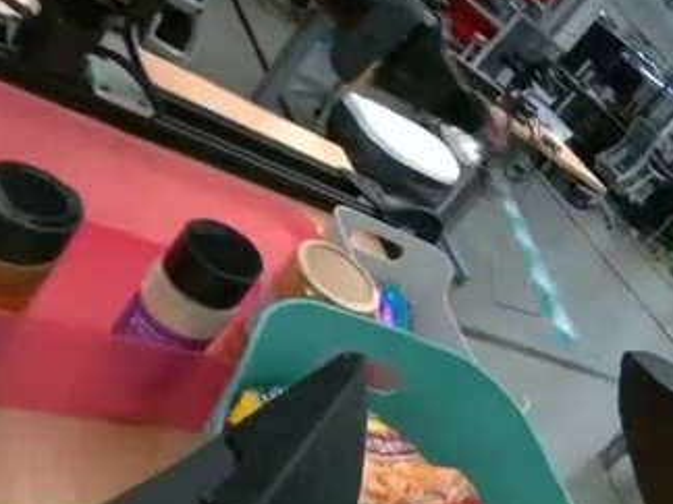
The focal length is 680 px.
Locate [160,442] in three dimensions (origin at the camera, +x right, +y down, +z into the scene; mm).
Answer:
(-95, 105, 383)

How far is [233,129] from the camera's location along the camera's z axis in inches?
27.80

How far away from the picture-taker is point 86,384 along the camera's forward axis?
35.1 centimetres

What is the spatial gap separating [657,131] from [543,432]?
3660 mm

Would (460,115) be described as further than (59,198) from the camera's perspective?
Yes

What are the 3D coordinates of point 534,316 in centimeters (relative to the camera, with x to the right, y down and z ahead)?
(106.6, 34.5, 348.4)

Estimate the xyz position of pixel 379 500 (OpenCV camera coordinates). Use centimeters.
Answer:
(1.9, 10.8, 28.8)

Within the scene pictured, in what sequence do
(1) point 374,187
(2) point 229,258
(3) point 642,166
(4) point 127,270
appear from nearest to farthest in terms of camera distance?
1. (2) point 229,258
2. (4) point 127,270
3. (1) point 374,187
4. (3) point 642,166

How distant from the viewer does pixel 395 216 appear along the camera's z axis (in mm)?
779

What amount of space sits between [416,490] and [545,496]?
0.316 feet

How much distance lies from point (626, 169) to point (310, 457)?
19.433 ft

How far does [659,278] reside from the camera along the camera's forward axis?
198.34 inches

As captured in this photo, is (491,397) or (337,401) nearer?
(337,401)

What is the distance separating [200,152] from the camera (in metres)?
0.64

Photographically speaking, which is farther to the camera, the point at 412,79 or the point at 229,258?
the point at 412,79

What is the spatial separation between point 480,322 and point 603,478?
84.5cm

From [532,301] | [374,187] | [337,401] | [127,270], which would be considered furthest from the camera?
[532,301]

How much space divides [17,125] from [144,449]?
223 mm

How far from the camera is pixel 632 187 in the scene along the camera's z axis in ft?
17.75

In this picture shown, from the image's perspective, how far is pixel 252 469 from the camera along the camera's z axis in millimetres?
68

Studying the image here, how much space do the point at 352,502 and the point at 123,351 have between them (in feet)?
0.88

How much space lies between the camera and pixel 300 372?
0.37 m

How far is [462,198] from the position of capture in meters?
3.32
